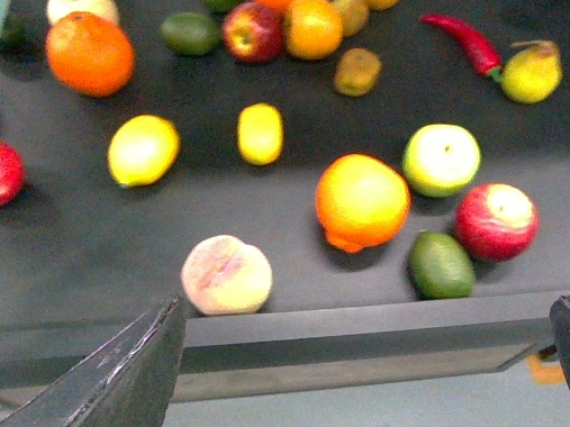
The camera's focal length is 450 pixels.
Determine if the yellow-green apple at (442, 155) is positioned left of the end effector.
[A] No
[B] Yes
A

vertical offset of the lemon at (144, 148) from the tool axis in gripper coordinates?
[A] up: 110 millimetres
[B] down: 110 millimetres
B

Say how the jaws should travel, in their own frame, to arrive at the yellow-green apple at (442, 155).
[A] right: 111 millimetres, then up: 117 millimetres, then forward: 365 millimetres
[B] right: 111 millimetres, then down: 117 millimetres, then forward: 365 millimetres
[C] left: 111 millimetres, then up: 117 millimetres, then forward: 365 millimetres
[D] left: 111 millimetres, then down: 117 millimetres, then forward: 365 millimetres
B

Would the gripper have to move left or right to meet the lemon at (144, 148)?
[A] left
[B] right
A

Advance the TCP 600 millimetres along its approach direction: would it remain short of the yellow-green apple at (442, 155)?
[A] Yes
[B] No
B

